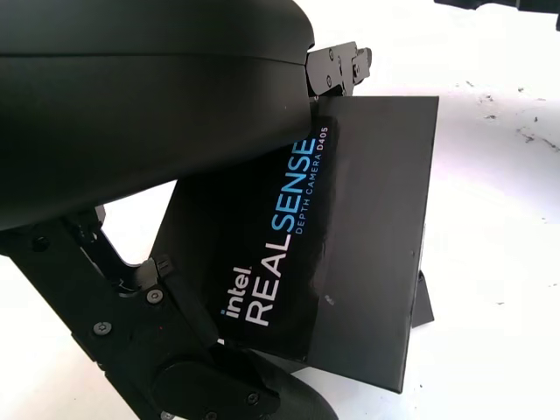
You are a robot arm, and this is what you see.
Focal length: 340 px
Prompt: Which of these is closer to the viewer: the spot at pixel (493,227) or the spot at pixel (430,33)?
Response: the spot at pixel (493,227)

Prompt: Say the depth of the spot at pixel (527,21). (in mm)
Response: about 200 mm

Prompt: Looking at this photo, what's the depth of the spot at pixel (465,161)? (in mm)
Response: about 174 mm

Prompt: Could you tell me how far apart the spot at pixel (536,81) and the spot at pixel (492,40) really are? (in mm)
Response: about 40 mm

